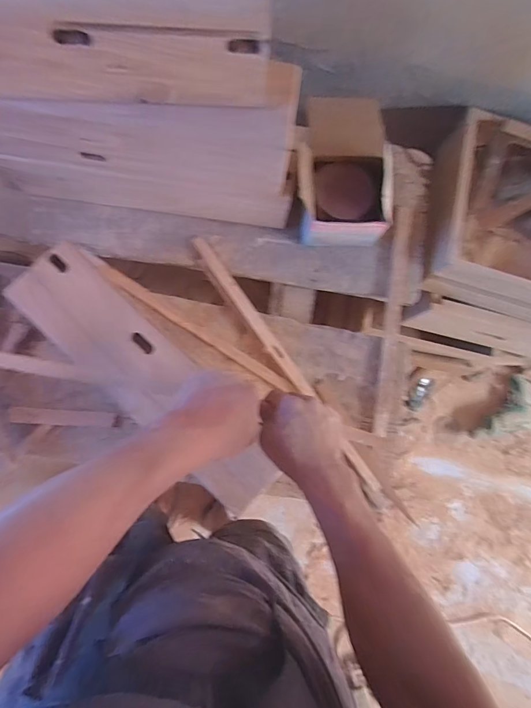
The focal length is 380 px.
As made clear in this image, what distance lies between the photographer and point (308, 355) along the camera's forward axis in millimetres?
672

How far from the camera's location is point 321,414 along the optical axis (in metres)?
0.446

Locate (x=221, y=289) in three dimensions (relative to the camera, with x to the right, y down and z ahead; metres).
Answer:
(-0.078, -0.114, 0.672)

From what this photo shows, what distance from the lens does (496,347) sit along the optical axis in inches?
34.99

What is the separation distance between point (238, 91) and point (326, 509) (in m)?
0.473

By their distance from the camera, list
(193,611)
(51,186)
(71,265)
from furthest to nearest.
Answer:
1. (51,186)
2. (71,265)
3. (193,611)

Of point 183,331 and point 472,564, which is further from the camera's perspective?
point 472,564

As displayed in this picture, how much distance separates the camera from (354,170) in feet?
1.871

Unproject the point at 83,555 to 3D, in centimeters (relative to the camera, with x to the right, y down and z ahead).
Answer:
(-12.6, 14.0, 26.5)

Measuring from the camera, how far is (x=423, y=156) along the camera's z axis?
2.352ft

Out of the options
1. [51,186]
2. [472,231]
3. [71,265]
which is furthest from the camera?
[472,231]

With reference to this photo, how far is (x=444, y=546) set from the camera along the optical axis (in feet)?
4.340

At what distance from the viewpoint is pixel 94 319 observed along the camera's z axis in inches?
21.10

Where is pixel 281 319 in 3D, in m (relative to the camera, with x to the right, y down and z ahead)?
(0.029, -0.061, 0.678)

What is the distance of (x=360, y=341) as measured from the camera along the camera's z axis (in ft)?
2.240

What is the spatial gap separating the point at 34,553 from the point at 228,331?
473mm

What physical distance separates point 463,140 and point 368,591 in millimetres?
784

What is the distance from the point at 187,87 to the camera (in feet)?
1.413

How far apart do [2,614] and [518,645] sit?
1.712 metres

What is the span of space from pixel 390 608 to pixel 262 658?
13.4 cm

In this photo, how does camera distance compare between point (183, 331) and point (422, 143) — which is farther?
point (422, 143)

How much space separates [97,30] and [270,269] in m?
0.406

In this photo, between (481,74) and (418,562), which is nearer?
(481,74)
